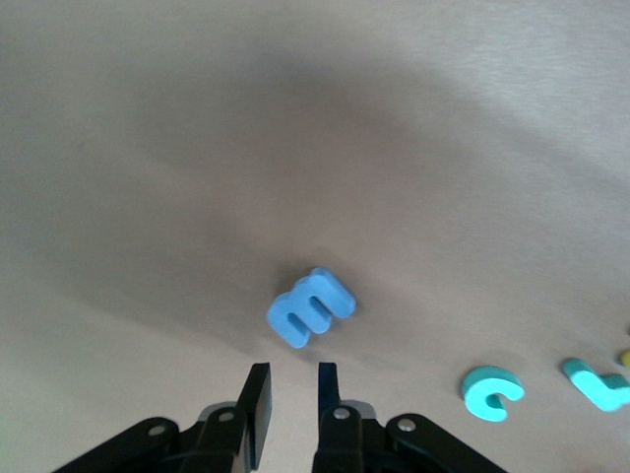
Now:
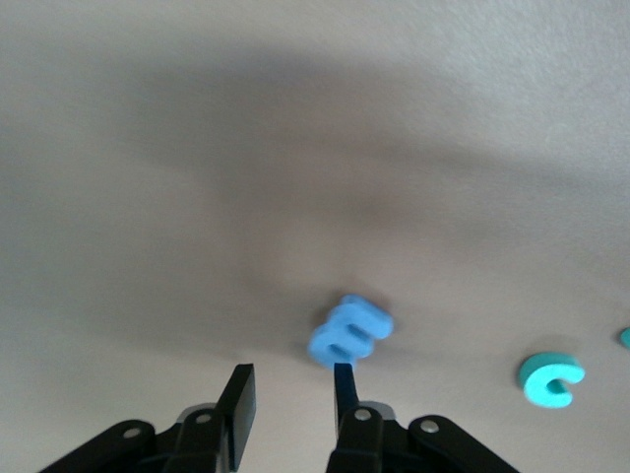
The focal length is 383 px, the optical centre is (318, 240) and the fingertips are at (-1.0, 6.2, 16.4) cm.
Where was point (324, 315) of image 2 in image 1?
[290, 283]
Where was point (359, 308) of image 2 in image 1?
[327, 282]
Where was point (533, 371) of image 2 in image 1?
[476, 382]
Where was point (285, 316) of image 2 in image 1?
[252, 276]
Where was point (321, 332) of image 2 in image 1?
[284, 299]
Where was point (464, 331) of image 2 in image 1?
[421, 328]
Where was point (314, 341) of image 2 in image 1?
[275, 307]
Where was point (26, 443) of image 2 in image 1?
out of view
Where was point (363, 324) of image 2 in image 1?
[327, 299]
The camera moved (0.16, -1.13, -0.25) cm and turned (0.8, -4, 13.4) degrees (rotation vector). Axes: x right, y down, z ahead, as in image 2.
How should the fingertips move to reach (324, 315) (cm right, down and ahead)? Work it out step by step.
In image 1: (290, 283)
Lens distortion: small
With the camera's turn undone = (290, 283) rotated by (-0.8, 4, -13.4) degrees = (328, 291)
Parallax in y = 291 − 315 = -24 px
Pixels from centre = 291 − 240 = 51 px
Depth = (focal length × move down − pixels from centre × move ahead) / parallax = (383 × (-1.13) − 51 × (-0.25)) / (-24) = (-432.79 − (-12.75)) / (-24) = -420.04 / (-24) = 17.5 cm
Right of the camera = (x − centre x) × depth / focal length = (324 − 318) × 17.5 / 383 = 0.3 cm
Down from the camera = (y − centre y) × depth / focal length = (315 − 240) × 17.5 / 383 = 3.4 cm
Offset = (right, down, depth) − fingertips = (0.3, 3.4, 17.5) − (-1.0, 6.2, 16.4) = (1.3, -2.8, 1.1) cm
Between the fingers? no
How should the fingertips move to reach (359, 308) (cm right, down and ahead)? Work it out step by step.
In image 1: (327, 282)
Lens distortion: small
With the camera's turn undone = (327, 282) rotated by (-0.8, 4, -13.4) degrees = (364, 281)
Parallax in y = 281 − 308 = -27 px
Pixels from centre = 281 − 240 = 41 px
Depth = (focal length × move down − pixels from centre × move ahead) / parallax = (383 × (-1.13) − 41 × (-0.25)) / (-27) = (-432.79 − (-10.25)) / (-27) = -422.54 / (-27) = 15.6 cm
Right of the camera = (x − centre x) × depth / focal length = (359 − 318) × 15.6 / 383 = 1.7 cm
Down from the camera = (y − centre y) × depth / focal length = (308 − 240) × 15.6 / 383 = 2.8 cm
Offset = (right, down, depth) − fingertips = (1.7, 2.8, 15.6) − (-1.0, 6.2, 16.4) = (2.7, -3.4, -0.8) cm
Between the fingers? no
